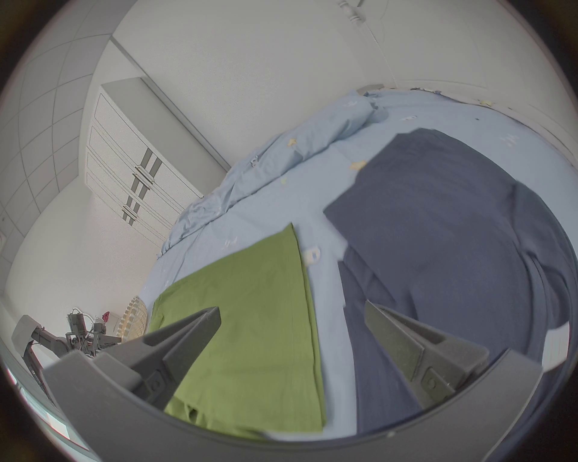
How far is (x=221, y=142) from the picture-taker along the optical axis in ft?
4.474

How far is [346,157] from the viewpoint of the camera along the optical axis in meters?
0.310

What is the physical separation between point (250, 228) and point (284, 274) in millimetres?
184

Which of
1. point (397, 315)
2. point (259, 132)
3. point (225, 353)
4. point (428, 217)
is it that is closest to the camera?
point (397, 315)

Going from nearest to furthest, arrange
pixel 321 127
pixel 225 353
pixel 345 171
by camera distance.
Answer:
1. pixel 225 353
2. pixel 345 171
3. pixel 321 127

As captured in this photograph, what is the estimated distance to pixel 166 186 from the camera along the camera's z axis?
116.3 centimetres

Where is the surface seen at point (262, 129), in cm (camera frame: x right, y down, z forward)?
(-22.7, -92.9, 126.0)

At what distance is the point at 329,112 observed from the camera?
0.422 m

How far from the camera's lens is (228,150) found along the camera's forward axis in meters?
1.428

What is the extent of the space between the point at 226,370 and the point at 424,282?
0.738 ft

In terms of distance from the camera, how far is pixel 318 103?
3.481 feet

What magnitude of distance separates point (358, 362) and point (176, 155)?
159.3cm

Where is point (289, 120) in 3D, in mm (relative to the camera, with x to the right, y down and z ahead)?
(11, -966, 1189)

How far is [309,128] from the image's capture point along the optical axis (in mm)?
428

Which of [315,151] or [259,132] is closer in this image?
[315,151]

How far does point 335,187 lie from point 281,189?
0.169 meters

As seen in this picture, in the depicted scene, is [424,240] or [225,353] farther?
[225,353]

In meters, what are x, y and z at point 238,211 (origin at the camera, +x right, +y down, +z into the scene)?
(-0.155, -0.063, 0.480)

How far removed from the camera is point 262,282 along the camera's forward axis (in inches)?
8.30

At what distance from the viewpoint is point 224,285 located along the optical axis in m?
0.256

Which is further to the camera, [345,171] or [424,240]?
[345,171]

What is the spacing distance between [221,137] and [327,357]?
5.702 ft

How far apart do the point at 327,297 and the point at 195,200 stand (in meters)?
1.470
